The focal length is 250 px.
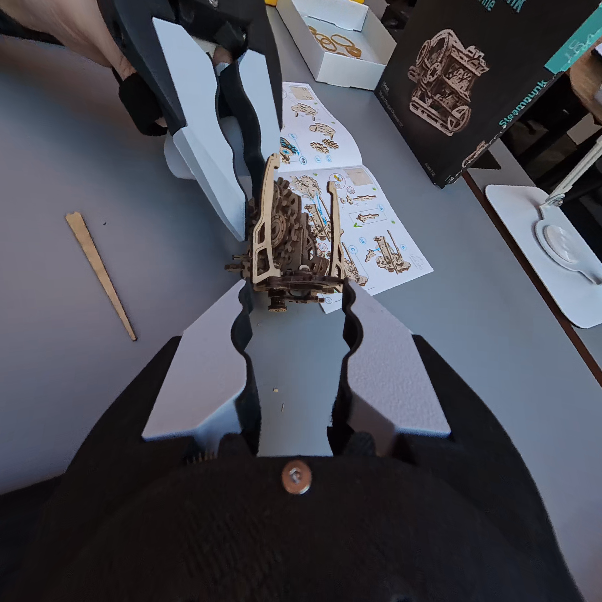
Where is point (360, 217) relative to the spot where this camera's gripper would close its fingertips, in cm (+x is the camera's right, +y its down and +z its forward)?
(6.5, -7.5, 11.4)

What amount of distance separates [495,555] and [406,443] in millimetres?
22

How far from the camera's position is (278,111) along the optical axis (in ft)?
0.534

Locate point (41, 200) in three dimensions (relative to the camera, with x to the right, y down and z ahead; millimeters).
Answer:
(-181, -70, 176)

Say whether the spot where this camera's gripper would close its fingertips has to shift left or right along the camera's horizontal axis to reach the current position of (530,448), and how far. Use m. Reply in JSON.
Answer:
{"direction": "right", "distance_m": 0.197}

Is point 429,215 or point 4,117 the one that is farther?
point 429,215

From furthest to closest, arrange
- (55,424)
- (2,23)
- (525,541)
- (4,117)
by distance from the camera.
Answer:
(4,117) → (2,23) → (55,424) → (525,541)

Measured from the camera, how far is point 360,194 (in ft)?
0.921

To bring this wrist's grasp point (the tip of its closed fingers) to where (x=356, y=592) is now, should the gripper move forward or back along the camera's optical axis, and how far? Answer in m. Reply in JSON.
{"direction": "back", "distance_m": 0.116}

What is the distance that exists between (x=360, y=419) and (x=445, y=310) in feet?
0.726

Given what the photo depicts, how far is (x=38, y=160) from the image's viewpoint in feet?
0.613

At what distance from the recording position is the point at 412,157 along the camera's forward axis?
1.141 ft

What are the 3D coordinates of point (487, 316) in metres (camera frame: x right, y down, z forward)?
(0.196, 0.016, 0.265)

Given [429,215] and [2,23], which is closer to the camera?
[2,23]

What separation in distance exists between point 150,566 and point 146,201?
223 mm

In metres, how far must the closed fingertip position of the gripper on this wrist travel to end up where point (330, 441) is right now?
0.111

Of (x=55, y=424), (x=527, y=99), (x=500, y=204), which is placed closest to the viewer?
(x=55, y=424)

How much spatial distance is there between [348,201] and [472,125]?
16.5cm

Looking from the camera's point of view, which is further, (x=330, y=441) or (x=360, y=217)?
(x=360, y=217)

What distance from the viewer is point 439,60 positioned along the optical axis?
0.296 meters

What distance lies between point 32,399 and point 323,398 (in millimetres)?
166

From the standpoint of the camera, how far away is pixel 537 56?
22.2 centimetres

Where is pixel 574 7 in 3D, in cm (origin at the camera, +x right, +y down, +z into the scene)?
(21.5, -23.1, 19.9)

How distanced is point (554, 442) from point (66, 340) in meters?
0.385

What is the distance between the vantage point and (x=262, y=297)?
19.8cm

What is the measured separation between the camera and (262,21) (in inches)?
5.83

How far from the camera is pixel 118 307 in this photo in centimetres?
16.1
